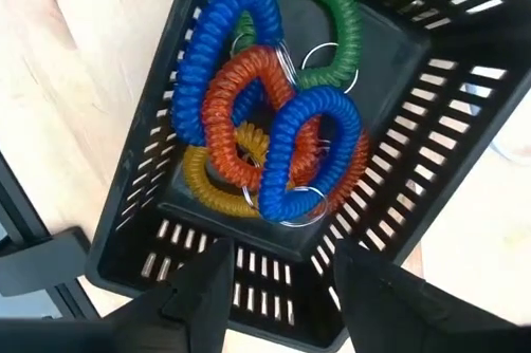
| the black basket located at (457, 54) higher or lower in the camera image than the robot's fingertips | higher |
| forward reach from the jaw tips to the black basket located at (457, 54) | 51mm |
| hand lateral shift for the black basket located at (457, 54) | right: 68mm |
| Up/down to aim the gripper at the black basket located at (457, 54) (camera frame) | up |
